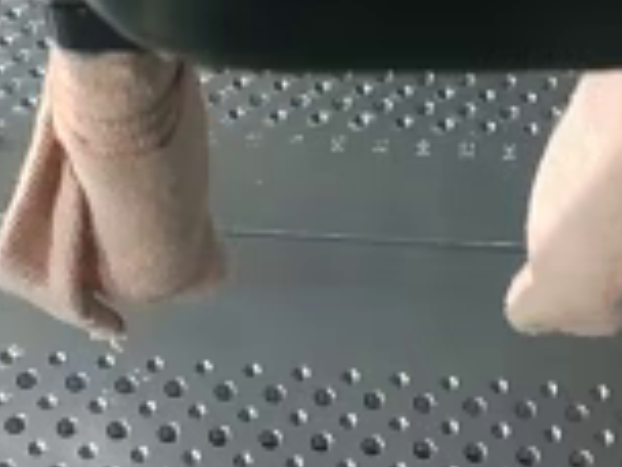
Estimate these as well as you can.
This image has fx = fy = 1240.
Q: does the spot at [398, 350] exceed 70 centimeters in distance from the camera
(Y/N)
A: N.
